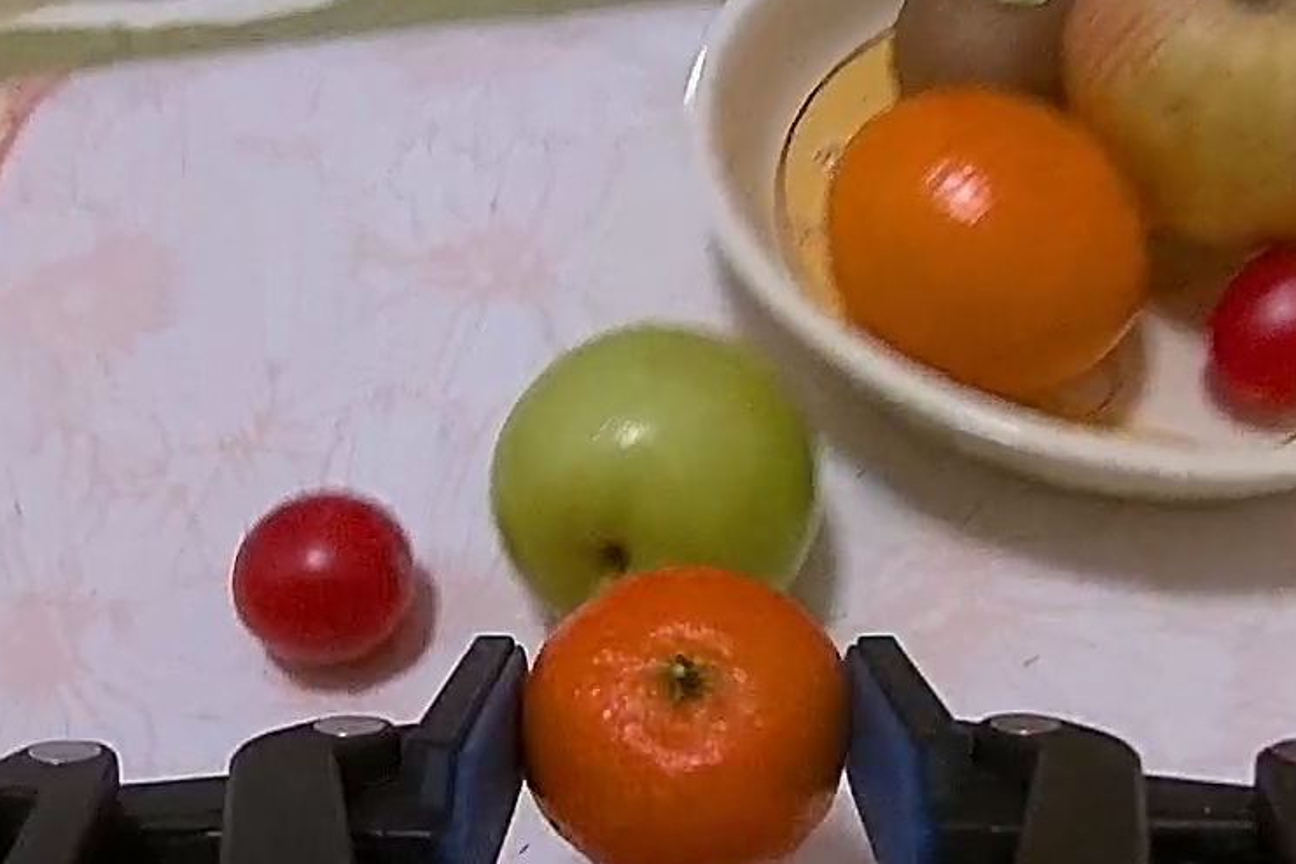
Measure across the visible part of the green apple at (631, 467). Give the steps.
True size ≈ 5.4 cm
Endpoints: (488, 485), (816, 444)
Size in the image = √((816 − 488)² + (485 − 444)²) = 331 px
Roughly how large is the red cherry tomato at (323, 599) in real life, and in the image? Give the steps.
True size ≈ 3.0 cm
Endpoints: (323, 494), (323, 665)
Size in the image = 665 − 494 = 171 px
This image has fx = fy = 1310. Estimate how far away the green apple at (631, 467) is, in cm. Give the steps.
Depth = focal length × true size / size in the image = 1310 × 5.4 / 331 = 21.4 cm
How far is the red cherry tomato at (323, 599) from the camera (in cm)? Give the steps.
Depth = focal length × true size / size in the image = 1310 × 3.0 / 171 = 23.0 cm
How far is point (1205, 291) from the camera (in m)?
0.26
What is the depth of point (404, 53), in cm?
35.9
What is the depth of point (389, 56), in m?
0.36
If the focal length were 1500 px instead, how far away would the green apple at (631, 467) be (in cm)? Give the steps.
Depth = focal length × true size / size in the image = 1500 × 5.4 / 331 = 24.5 cm
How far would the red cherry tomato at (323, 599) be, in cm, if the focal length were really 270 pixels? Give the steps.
Depth = focal length × true size / size in the image = 270 × 3.0 / 171 = 4.7 cm
